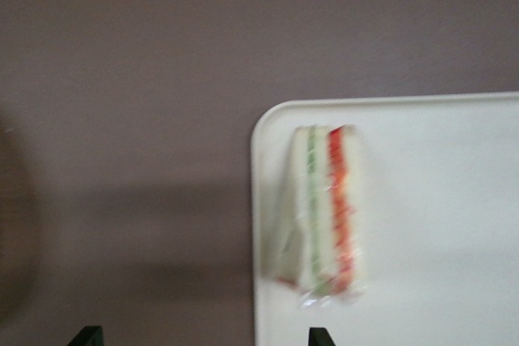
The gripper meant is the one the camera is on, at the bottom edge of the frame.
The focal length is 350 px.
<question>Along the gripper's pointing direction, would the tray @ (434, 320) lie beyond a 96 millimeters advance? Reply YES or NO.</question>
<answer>YES</answer>
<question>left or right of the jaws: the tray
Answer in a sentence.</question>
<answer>Compared with the jaws, the tray is off to the right.</answer>
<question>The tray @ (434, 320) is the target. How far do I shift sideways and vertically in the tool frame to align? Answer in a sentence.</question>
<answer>To center the tray @ (434, 320) on the tool axis, the gripper moves 204 millimeters to the right and 71 millimeters down.</answer>
